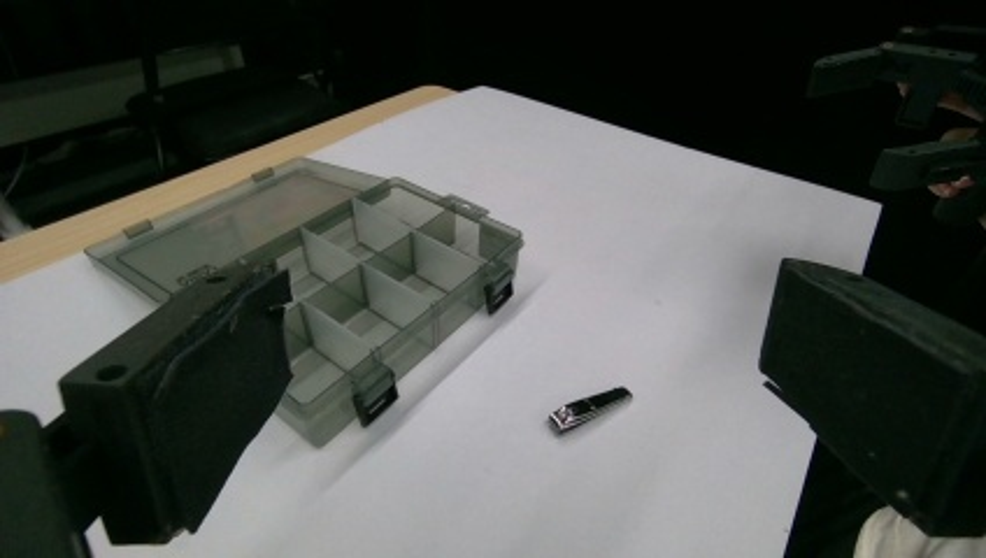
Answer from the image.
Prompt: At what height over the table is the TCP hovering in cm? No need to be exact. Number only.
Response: 18

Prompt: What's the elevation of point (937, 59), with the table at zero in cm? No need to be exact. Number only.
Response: 17

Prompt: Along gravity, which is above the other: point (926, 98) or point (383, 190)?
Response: point (926, 98)

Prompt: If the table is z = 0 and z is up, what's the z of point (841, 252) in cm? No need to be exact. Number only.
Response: 0

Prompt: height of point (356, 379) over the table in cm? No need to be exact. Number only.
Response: 4

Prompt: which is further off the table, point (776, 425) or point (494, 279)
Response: point (494, 279)

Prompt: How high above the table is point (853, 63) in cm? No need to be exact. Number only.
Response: 17

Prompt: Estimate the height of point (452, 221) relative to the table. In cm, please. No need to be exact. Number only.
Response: 3

